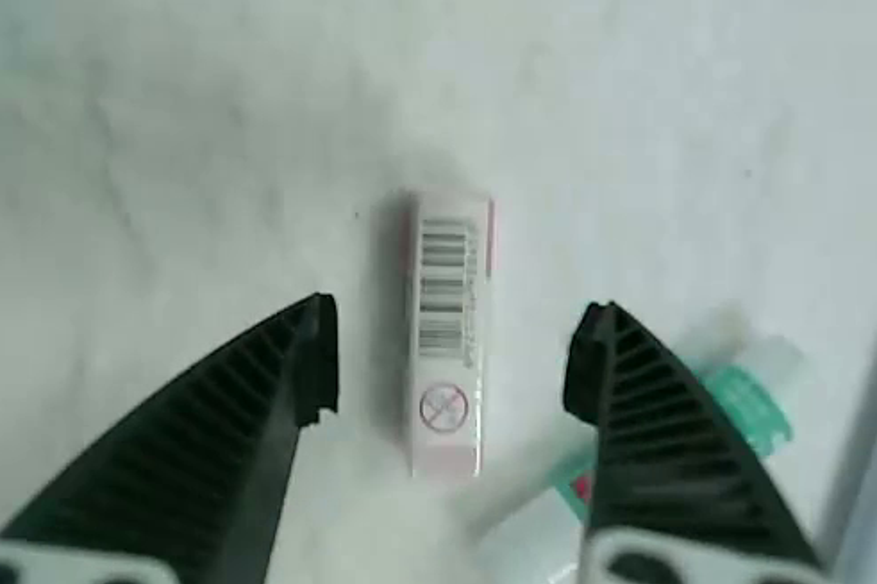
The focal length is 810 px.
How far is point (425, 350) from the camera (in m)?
0.18
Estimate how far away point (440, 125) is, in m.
0.18
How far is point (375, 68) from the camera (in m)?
0.18
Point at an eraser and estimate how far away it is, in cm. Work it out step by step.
Location: (451, 234)
Endpoints: (444, 473), (453, 191)
Apparent span = √((453 − 444)² + (473 − 191)²) = 282 px
Actual span ≈ 6.2 cm
Depth = focal length × actual span / apparent span = 810 × 6.2 / 282 = 17.8 cm
